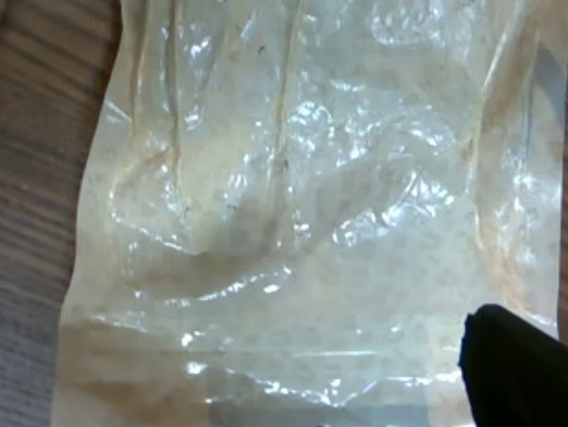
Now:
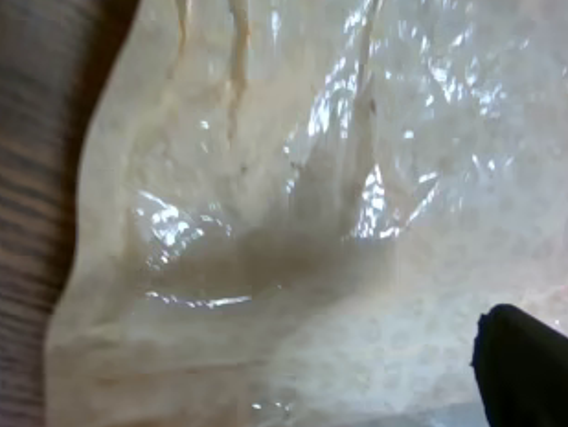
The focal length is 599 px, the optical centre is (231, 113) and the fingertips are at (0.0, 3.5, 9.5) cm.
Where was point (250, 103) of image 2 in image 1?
[185, 165]
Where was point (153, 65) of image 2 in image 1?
[119, 140]
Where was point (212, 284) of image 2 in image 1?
[173, 289]
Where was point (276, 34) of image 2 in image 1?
[201, 116]
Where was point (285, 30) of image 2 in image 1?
[208, 113]
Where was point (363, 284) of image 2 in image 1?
[284, 295]
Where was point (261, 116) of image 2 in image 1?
[196, 173]
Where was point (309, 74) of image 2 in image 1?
[235, 142]
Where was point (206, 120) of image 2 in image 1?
[158, 175]
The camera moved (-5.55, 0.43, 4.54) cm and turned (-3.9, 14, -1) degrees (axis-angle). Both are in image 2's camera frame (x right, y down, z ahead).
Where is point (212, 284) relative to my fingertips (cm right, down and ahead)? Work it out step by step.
In image 1: (173, 289)
Lens distortion: small
Corrected for the turn = (173, 289) rotated by (3.9, -14, 1) degrees = (18, 251)
Shift in x = 18 - 212 = -194 px
Pixels from centre = 18 - 231 = -213 px
Depth = (focal length * move right - pixels from centre * move ahead) / shift = (599 * (-5.55) - (-213) * 4.54) / (-194) = (-3324.45 - (-967.02)) / (-194) = -2357.43 / (-194) = 12.2 cm
Right of the camera = (x - centre x) * depth / focal length = (212 - 231) * 12.2 / 599 = -0.4 cm
Down from the camera = (y - centre y) * depth / focal length = (284 - 113) * 12.2 / 599 = 3.5 cm
From the fingertips = (right, down, depth) - fingertips = (-0.4, 3.5, 12.2) - (0.0, 3.5, 9.5) = (-0.4, 0.0, 2.7) cm
Is that point where the fingertips would close? no
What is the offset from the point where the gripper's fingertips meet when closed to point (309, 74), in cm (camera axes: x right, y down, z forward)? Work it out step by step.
In image 1: (235, 142)
Lens distortion: small
Corrected for the turn = (235, 142) rotated by (3.9, -14, 1) degrees = (86, 100)
Shift in x = 86 - 309 = -223 px
Pixels from centre = 86 - 231 = -145 px
Depth = (focal length * move right - pixels from centre * move ahead) / shift = (599 * (-5.55) - (-145) * 4.54) / (-223) = (-3324.45 - (-658.3)) / (-223) = -2666.15 / (-223) = 12.0 cm
Right of the camera = (x - centre x) * depth / focal length = (309 - 231) * 12.0 / 599 = 1.6 cm
Down from the camera = (y - centre y) * depth / focal length = (74 - 113) * 12.0 / 599 = -0.8 cm
From the fingertips = (right, down, depth) - fingertips = (1.6, -0.8, 12.0) - (0.0, 3.5, 9.5) = (1.6, -4.3, 2.5) cm
Is that point where the fingertips would close? no
